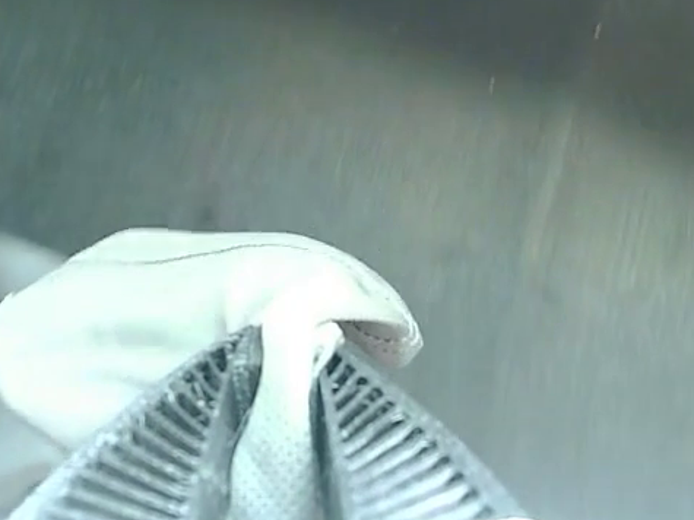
From the camera's viewpoint, the farther of the surface at (98, 475) and the surface at (487, 284) is the surface at (487, 284).
In camera coordinates, the surface at (203, 183) has a depth of 31.2 cm.
From where the picture was taken, the surface at (253, 127) is about 32.1 cm away.
From the surface at (669, 314) to the surface at (487, 284) it is 9.4 cm.
The scene depth at the surface at (509, 108) is 34.6 cm.
Along the camera's viewing axis, the surface at (601, 393) is 33.2 cm out.
Relative to the camera, the surface at (669, 314) sits at a depth of 34.4 cm.
